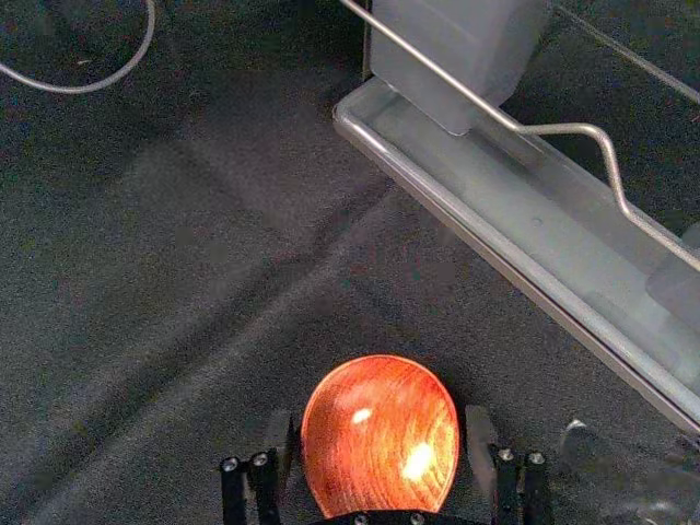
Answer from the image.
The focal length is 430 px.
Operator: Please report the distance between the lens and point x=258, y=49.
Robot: 27.0 centimetres
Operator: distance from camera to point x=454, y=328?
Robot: 20.6 centimetres
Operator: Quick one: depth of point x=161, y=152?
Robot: 24.2 centimetres
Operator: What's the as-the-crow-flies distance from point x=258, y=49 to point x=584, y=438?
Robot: 27.8 centimetres
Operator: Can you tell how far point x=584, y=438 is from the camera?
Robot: 18.6 centimetres
